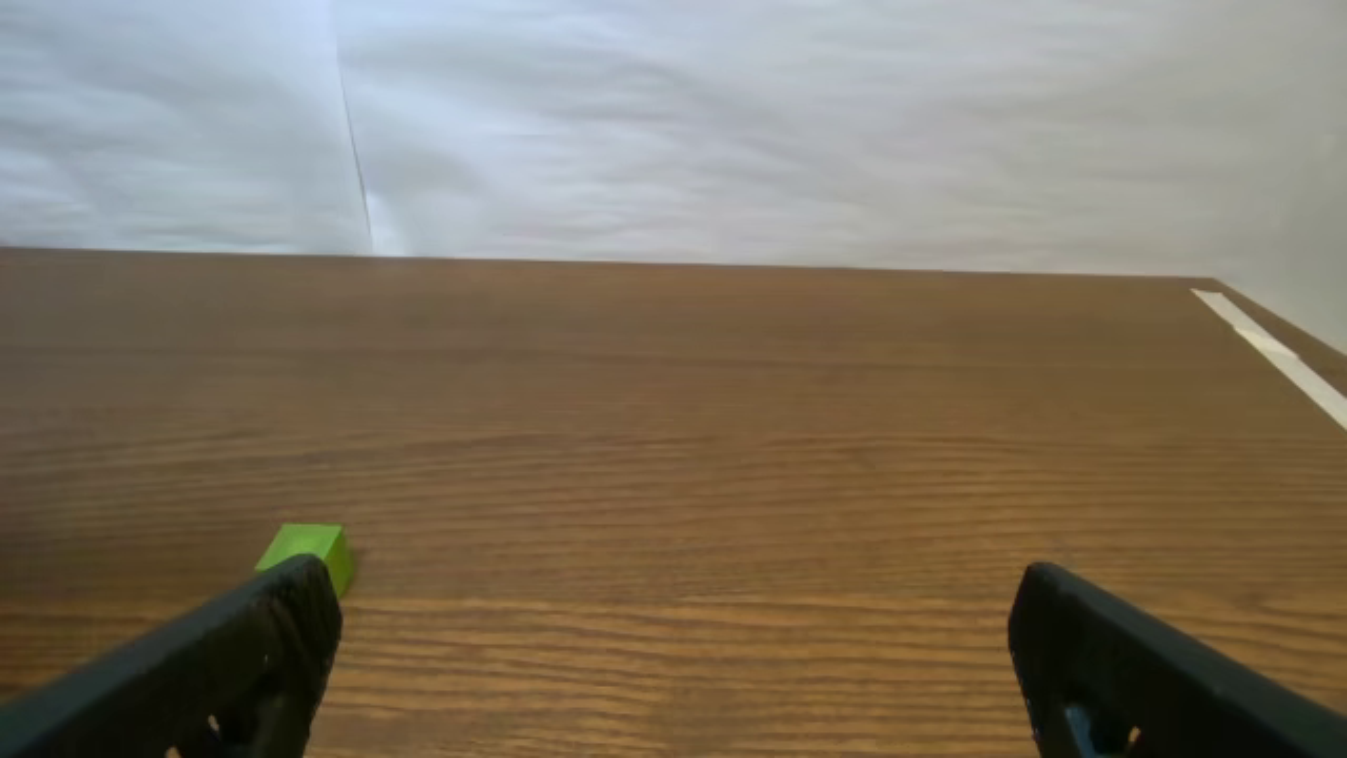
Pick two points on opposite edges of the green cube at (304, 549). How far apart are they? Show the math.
Actual size ≈ 3.4 cm
Edge pixels: (275, 540), (353, 565)
Apparent size = √((353 − 275)² + (565 − 540)²) = 82 px
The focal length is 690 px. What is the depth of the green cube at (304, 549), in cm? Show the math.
Depth = focal length × actual size ÷ apparent size = 690 × 3.4 ÷ 82 = 28.6 cm
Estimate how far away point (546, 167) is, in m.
0.593
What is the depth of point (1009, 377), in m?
0.496
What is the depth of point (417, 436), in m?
0.410
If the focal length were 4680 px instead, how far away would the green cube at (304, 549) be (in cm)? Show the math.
Depth = focal length × actual size ÷ apparent size = 4680 × 3.4 ÷ 82 = 194.0 cm
